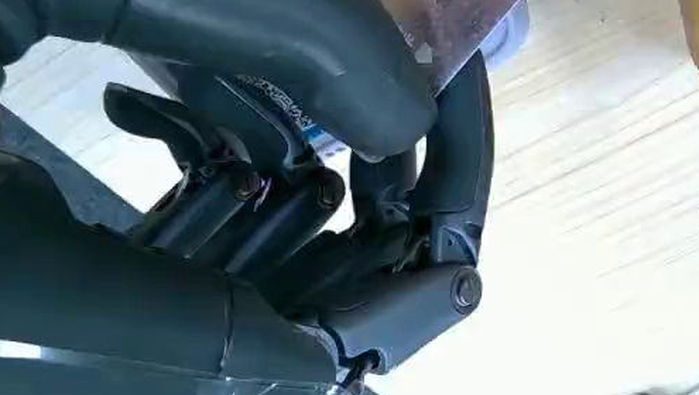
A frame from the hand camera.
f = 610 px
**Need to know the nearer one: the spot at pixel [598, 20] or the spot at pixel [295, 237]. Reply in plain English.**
the spot at pixel [295, 237]

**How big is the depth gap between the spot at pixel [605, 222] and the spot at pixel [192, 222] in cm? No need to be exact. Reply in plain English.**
That's about 9 centimetres.

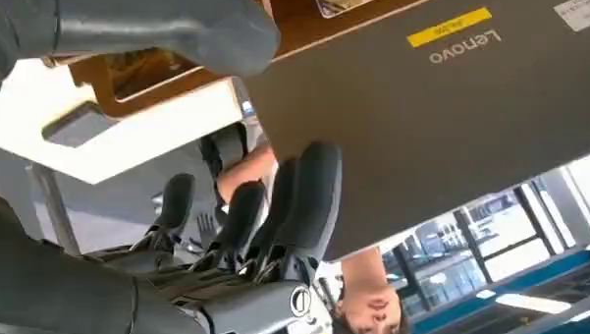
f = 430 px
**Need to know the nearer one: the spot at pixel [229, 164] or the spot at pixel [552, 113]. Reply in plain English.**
the spot at pixel [552, 113]

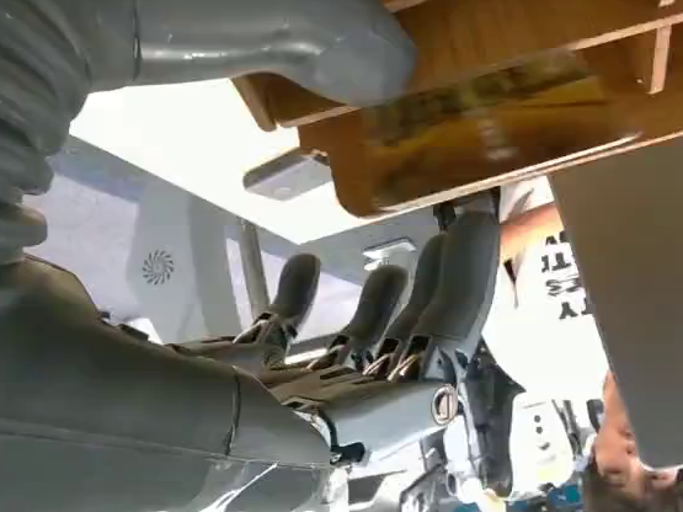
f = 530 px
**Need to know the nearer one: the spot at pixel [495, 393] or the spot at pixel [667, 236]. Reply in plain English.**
the spot at pixel [667, 236]

